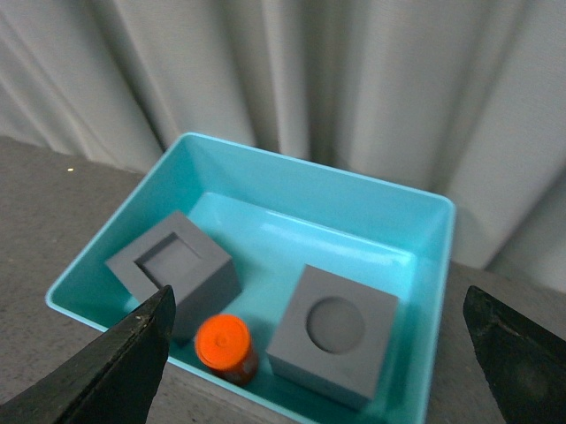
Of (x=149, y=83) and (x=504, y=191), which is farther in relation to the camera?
(x=149, y=83)

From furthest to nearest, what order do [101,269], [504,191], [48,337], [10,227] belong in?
[10,227] > [48,337] > [101,269] > [504,191]

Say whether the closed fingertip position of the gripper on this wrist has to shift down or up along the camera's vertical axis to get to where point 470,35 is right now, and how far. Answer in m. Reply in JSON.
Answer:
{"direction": "up", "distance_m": 0.157}

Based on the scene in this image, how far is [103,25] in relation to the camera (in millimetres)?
374

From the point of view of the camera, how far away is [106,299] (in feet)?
1.200

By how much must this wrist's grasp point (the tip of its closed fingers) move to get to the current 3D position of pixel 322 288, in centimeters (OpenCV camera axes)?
(2.8, 4.3, 22.0)

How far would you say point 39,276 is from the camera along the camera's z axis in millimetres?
434

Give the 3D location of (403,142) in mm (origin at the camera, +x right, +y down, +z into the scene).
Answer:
(118, -72, 344)

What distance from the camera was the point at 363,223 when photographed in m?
0.422

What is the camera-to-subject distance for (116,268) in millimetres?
339

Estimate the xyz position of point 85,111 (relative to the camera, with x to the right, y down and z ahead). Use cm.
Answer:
(-24.7, -13.1, 43.6)

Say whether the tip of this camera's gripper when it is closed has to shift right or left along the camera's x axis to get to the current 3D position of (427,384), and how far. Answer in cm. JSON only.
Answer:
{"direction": "right", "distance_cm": 9.5}

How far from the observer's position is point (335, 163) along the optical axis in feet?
1.374

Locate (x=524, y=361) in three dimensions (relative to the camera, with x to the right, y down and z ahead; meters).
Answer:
(0.053, 0.032, 0.077)

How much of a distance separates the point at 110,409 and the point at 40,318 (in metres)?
0.421

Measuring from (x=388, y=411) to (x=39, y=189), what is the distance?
55.3 centimetres

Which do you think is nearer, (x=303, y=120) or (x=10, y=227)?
(x=303, y=120)

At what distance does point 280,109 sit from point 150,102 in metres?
0.183

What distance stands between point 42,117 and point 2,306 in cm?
27.9

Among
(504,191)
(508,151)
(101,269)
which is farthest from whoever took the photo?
(101,269)

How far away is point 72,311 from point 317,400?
241 mm

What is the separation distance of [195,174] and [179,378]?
0.249 meters

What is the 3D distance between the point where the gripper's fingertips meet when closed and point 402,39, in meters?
0.239

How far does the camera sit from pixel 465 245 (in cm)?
39.8

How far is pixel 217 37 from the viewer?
31.8 centimetres

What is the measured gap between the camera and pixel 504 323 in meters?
0.083

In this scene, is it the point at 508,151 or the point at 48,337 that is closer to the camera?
the point at 508,151
